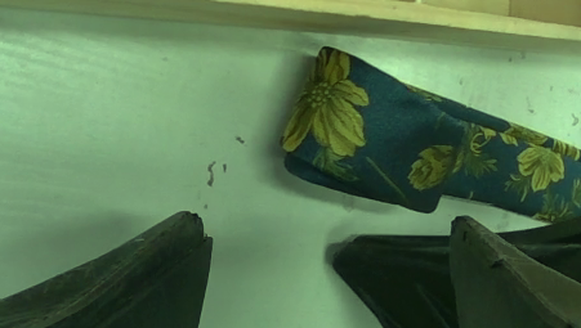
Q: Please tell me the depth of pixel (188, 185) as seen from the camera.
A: 19.9 centimeters.
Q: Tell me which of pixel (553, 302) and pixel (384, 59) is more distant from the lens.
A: I think pixel (384, 59).
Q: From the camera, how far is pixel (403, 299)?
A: Estimated at 20.9 centimeters.
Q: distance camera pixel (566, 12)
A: Its depth is about 24.5 centimeters.
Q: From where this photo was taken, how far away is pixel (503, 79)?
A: Depth: 28.1 centimeters.
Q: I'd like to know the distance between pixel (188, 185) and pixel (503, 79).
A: roughly 17.6 centimeters
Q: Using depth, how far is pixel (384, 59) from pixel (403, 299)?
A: The distance is about 10.1 centimeters.
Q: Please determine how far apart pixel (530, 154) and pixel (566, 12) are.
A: About 7.2 centimeters apart.
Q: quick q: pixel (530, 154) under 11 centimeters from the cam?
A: nope
